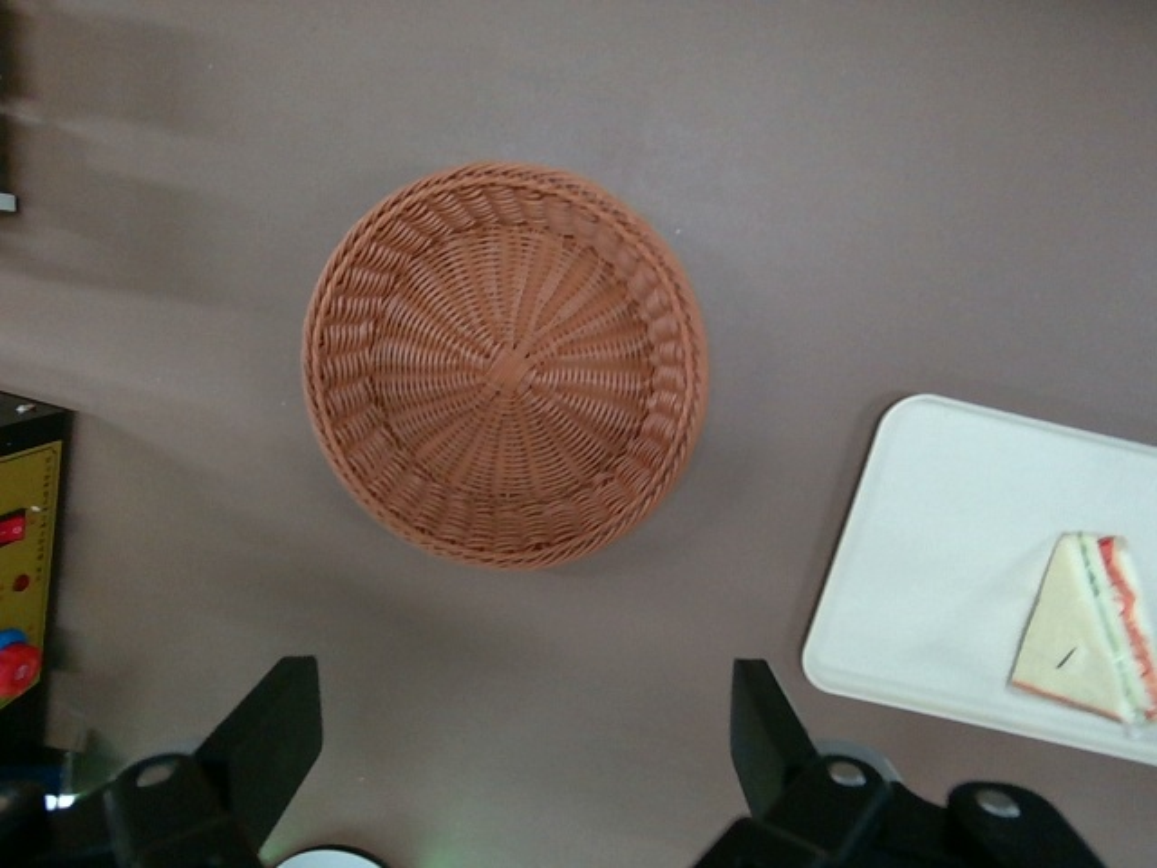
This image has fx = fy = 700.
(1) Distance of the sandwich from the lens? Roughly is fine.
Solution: It's 23 inches away.
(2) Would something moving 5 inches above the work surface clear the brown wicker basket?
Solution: yes
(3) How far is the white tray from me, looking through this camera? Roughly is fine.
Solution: It's roughly 22 inches from the lens.
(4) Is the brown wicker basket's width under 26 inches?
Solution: yes
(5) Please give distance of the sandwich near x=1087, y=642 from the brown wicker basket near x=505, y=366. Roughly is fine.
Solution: That's roughly 21 inches.
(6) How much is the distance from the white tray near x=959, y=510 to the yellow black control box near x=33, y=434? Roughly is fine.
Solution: Close to 29 inches.
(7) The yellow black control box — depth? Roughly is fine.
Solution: 21 inches, roughly.
